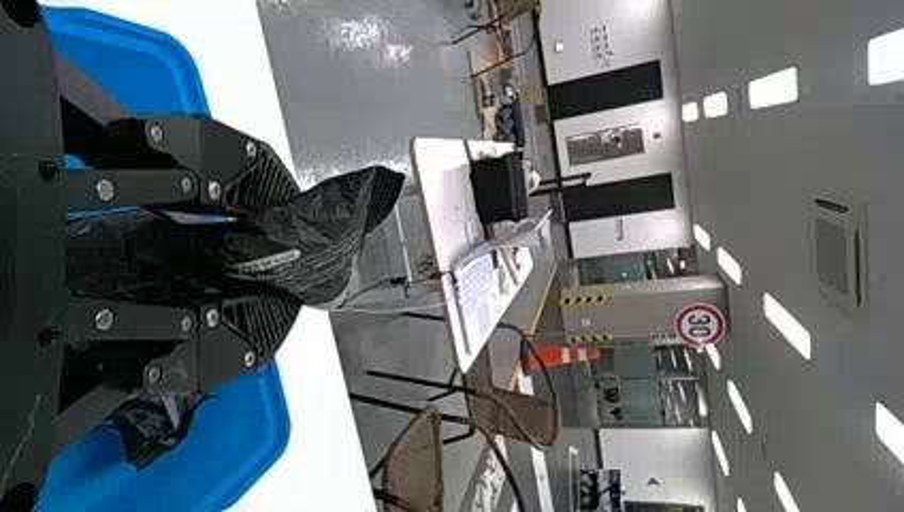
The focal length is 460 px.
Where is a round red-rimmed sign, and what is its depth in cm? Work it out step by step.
Pixel: (702, 325)
Edge pixels: (674, 325), (725, 325)
Size in the image = 725 − 674 = 51 px
True size ≈ 47.5 cm
Distance = focal length × true size ÷ size in the image = 460 × 47.5 ÷ 51 = 428.4 cm
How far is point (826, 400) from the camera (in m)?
4.02
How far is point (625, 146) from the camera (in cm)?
958.1
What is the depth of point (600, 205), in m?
9.93
